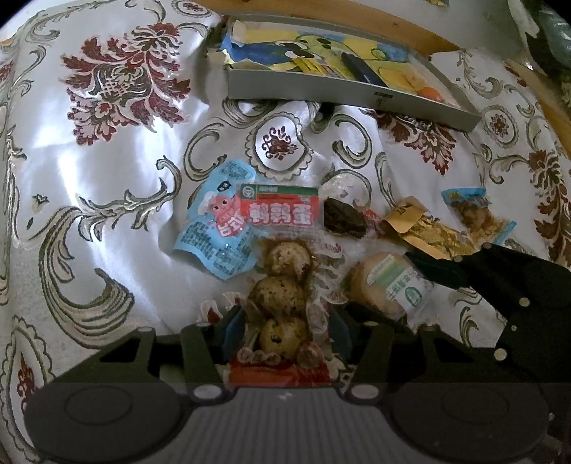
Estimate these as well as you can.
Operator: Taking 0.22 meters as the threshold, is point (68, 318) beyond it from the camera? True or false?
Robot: false
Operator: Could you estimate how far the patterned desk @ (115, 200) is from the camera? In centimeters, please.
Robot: 16.4 centimeters
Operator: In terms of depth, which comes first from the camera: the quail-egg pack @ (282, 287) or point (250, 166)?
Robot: the quail-egg pack @ (282, 287)
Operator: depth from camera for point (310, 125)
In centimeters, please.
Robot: 25.9 centimeters
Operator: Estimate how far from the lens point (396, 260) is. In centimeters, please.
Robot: 17.9 centimeters
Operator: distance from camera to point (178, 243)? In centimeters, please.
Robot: 16.6 centimeters
